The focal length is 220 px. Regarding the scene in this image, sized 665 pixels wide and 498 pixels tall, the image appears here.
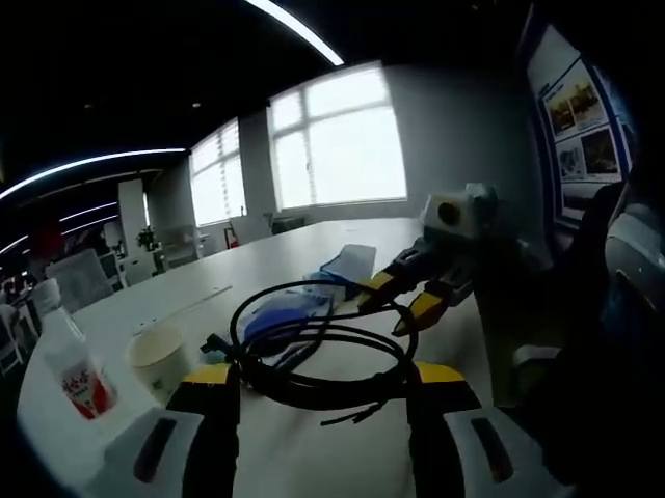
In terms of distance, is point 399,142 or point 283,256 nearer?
point 283,256

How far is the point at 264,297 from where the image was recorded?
0.474 metres

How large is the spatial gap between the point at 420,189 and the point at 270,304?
84.84 inches

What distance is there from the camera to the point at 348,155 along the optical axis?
238.4 centimetres

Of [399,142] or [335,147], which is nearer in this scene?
[399,142]

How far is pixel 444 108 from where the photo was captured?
5.335 ft

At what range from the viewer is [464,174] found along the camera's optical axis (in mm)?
1761

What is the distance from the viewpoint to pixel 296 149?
8.886ft

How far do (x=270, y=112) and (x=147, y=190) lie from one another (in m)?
4.785

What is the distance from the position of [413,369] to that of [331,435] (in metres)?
0.116

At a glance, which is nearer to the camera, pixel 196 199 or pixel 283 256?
pixel 283 256

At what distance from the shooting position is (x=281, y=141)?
9.155ft

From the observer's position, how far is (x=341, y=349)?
27.2 cm

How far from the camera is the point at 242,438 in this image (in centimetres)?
14.2

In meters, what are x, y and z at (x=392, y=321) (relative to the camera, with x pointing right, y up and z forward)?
(0.097, -0.087, 0.318)

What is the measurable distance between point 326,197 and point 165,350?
8.899 feet

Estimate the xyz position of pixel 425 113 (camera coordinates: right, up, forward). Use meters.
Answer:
(1.022, 1.584, 1.748)

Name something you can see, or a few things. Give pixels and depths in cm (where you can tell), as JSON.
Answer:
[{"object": "water bottle", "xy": [64, 358]}, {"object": "folded blue packet", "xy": [348, 259], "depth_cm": 48.2}, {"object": "paper cup", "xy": [158, 358], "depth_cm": 13.5}, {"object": "blue pouch", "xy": [301, 304], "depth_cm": 37.2}, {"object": "coiled black cable", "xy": [317, 348]}]
